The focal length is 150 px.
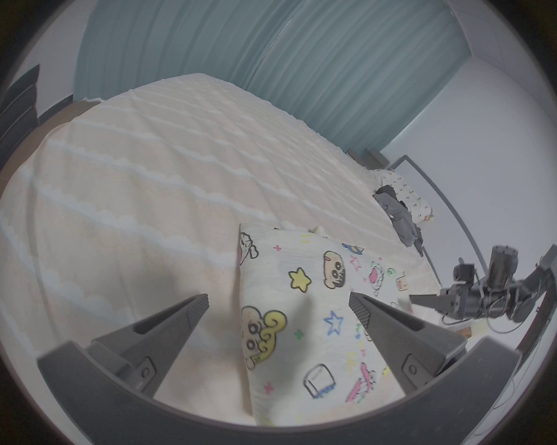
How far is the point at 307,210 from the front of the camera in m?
0.28

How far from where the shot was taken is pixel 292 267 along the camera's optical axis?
13.6 centimetres

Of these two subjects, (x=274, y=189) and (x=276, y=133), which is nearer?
(x=274, y=189)

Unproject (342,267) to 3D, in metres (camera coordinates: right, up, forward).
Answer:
(0.078, -0.054, 0.167)

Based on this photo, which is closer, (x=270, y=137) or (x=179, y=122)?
(x=179, y=122)

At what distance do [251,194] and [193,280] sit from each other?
0.487ft

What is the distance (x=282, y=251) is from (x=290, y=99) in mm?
1403

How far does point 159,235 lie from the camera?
0.399 feet

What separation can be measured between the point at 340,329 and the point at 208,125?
416 millimetres

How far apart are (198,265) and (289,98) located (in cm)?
143.2

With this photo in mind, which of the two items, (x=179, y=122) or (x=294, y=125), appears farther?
(x=294, y=125)

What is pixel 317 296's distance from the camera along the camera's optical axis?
12.6 cm

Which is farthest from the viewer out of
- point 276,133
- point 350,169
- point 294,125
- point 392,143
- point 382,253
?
point 392,143

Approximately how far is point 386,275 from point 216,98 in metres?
0.71

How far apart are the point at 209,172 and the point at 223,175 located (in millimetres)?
23

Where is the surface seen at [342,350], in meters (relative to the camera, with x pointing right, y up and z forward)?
(0.058, -0.115, 0.101)

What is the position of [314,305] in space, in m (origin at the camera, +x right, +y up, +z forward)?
(0.033, -0.073, 0.120)

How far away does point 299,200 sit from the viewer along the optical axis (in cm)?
28.8

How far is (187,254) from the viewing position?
0.420 ft

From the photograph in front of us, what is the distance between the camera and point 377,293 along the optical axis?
0.18 m

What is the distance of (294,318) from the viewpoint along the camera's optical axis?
107mm

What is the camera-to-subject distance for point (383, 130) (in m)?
1.38

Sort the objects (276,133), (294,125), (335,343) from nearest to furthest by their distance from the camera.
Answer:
(335,343) → (276,133) → (294,125)
